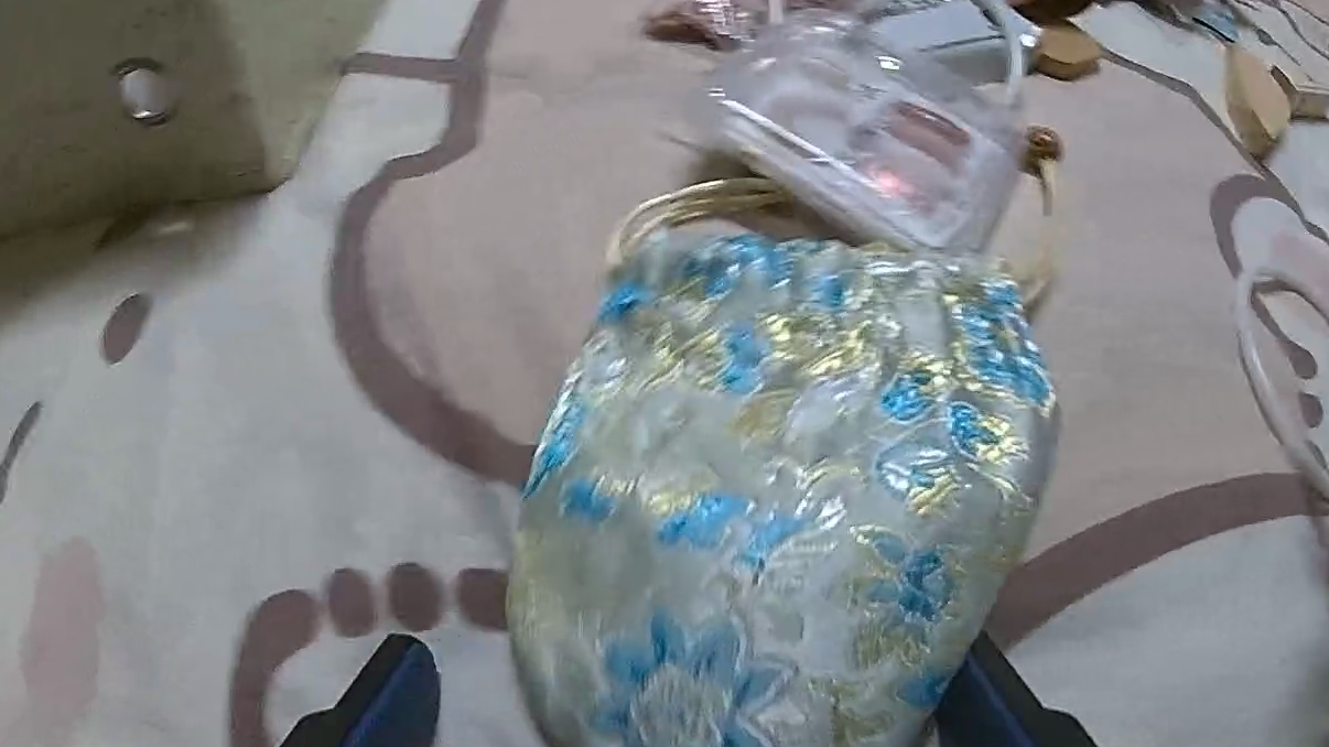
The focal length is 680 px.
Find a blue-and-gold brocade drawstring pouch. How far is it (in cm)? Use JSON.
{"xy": [795, 453], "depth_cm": 10.3}
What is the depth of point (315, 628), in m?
0.109
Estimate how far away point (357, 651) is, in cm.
10.8
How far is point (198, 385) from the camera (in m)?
0.128
